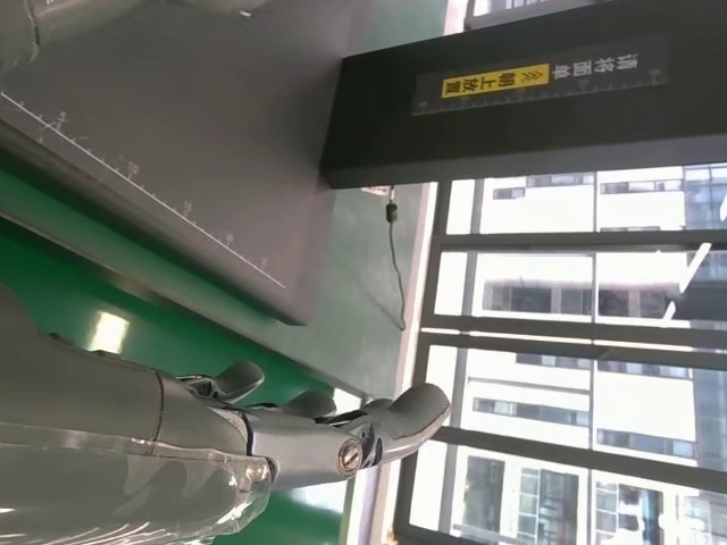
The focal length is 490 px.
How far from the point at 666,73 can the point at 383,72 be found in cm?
23.2

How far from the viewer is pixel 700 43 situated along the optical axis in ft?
1.249

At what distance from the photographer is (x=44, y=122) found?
8.92 inches

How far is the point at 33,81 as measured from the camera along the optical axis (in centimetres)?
22.1

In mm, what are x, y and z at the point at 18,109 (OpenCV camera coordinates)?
(-162, -77, 215)

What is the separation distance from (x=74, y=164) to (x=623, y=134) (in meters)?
0.372

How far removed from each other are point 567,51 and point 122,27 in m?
0.344

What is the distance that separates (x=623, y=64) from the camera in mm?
399

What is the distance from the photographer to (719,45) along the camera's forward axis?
0.375 metres

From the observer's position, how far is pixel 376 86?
0.480 meters

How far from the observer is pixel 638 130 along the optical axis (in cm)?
37.8

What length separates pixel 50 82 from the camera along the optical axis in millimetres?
228

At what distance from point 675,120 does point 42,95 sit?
1.333 ft

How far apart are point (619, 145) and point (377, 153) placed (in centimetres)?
19.2

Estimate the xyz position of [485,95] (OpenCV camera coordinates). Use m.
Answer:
(0.104, -0.152, 0.433)

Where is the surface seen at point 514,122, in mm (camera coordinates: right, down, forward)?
(123, -124, 416)

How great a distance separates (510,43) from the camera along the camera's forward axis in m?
0.442
